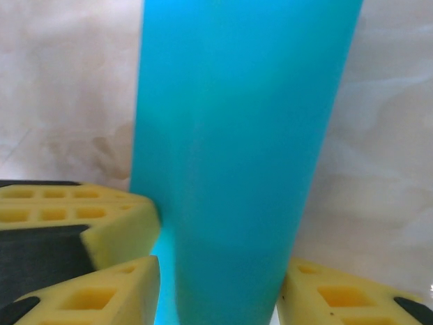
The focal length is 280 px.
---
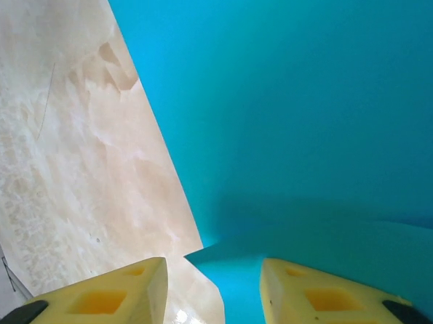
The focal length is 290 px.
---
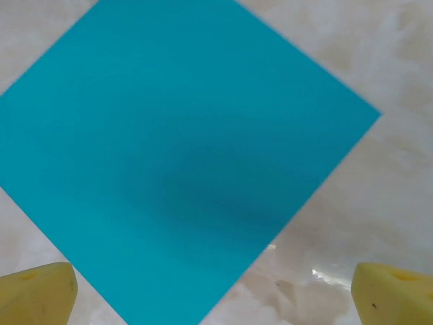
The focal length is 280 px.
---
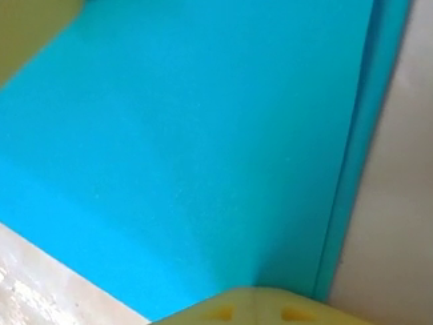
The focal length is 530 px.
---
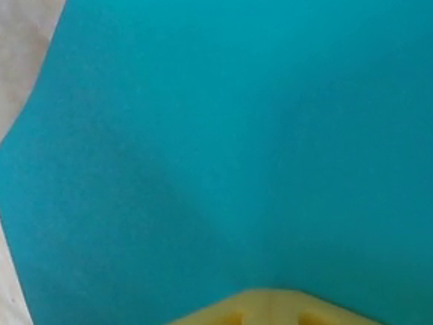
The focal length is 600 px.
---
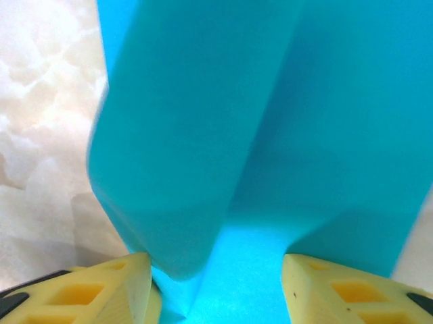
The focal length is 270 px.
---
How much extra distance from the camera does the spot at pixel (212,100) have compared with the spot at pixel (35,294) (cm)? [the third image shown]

roughly 10.5 centimetres

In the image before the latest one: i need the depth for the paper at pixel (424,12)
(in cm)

roughly 5.8 centimetres

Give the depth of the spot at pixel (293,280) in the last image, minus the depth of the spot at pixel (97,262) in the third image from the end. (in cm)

-3.5 centimetres

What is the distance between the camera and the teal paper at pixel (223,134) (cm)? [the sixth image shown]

roughly 7.8 centimetres

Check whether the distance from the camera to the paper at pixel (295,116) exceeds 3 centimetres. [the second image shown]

yep

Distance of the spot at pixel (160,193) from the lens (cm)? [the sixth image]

roughly 9.0 centimetres

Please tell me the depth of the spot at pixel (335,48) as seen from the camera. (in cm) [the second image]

roughly 6.2 centimetres

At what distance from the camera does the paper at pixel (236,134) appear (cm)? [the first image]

roughly 7.5 centimetres

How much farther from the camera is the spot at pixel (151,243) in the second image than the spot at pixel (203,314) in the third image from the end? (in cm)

5.6 centimetres

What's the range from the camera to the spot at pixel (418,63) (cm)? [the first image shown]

roughly 7.4 centimetres

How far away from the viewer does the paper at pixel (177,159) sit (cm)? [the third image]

roughly 17.2 centimetres

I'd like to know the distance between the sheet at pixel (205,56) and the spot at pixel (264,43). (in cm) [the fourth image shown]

roughly 1.1 centimetres

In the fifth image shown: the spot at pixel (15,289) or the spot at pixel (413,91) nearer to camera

the spot at pixel (413,91)

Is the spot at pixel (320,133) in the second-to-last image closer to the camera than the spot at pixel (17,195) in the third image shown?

yep

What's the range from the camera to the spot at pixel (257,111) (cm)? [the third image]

roughly 17.6 centimetres

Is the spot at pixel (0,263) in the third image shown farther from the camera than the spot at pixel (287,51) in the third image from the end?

yep

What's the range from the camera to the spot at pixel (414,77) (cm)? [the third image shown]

roughly 17.9 centimetres

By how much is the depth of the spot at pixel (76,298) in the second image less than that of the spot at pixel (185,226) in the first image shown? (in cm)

2.4 centimetres

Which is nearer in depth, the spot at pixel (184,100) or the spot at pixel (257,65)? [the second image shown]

the spot at pixel (257,65)

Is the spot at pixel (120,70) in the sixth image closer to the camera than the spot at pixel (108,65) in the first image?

yep

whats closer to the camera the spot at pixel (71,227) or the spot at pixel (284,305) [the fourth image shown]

the spot at pixel (284,305)

